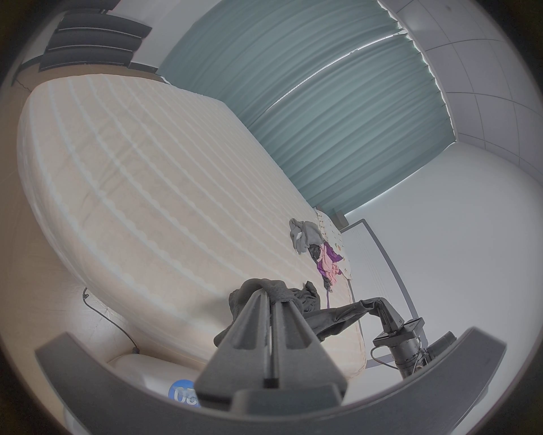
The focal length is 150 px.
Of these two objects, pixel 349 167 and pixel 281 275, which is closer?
pixel 281 275

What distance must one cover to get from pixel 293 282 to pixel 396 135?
6.758 ft

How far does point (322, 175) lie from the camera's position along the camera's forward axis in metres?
1.747

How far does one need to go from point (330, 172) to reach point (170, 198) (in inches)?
70.45

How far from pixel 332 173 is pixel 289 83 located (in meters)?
1.163

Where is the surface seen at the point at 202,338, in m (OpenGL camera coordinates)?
(-0.130, -0.228, -0.210)

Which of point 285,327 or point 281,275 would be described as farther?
point 281,275

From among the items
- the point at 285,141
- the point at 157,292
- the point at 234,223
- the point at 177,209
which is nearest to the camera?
the point at 157,292

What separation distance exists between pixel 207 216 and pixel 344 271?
4.163 feet

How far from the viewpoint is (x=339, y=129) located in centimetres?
141.9

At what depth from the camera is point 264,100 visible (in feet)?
4.457

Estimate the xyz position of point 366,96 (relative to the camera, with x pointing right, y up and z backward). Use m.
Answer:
(1.062, 1.339, -1.148)

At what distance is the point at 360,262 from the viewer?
1272 mm

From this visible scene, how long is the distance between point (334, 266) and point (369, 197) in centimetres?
146.1

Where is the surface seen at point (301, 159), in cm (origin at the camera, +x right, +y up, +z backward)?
(36.3, 69.7, -167.7)

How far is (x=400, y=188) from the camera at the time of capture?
1.511 metres

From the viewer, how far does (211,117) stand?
0.730 metres

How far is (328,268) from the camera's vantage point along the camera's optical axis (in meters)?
0.824

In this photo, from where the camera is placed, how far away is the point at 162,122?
14.88 inches

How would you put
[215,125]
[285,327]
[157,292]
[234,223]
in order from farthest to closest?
[215,125]
[234,223]
[157,292]
[285,327]

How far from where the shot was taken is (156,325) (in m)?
0.162

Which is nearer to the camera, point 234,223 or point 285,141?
point 234,223

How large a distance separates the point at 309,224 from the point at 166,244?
0.672 meters
